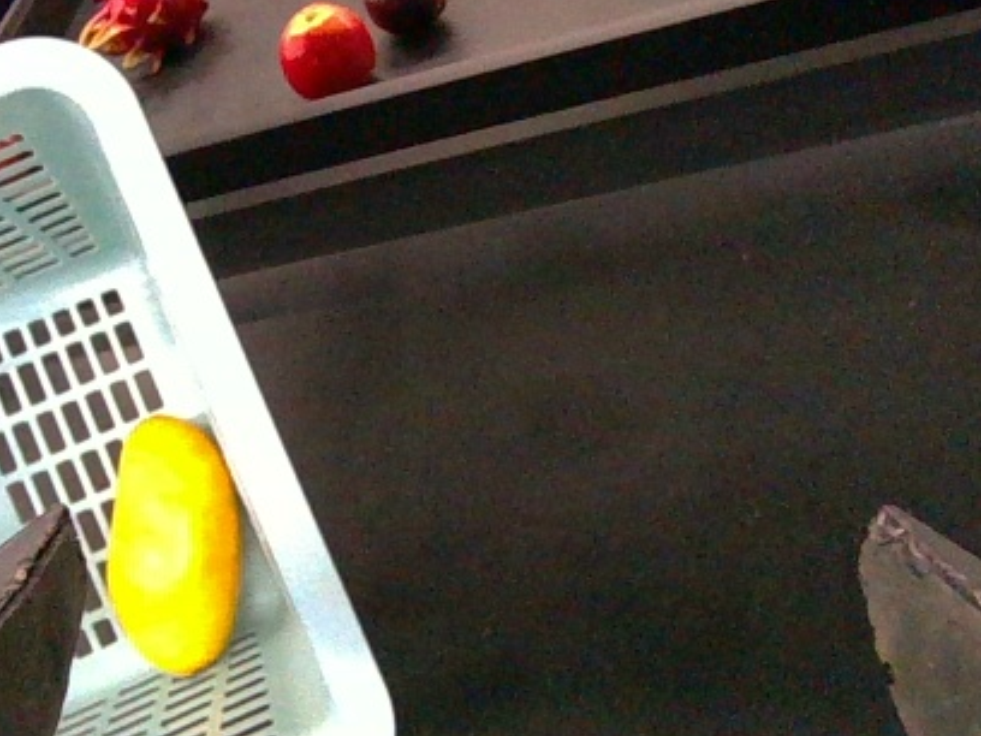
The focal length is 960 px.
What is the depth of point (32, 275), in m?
0.472
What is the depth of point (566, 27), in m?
0.899
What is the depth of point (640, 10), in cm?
87.9
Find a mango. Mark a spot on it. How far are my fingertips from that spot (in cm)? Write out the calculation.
Where the fingertips would meet: at (446, 530), depth ≈ 10.0 cm
Mango: at (174, 547), depth ≈ 43.4 cm
Forward = object depth − fingertip depth = 43.4 − 10.0 = 33.4 cm
Right of the fingertips ≈ -9.7 cm
Down from the fingertips ≈ 8.3 cm
Distance = √(forward² + right² + down²) = √(33.4² + (-9.7)² + 8.3²) = 35.8 cm
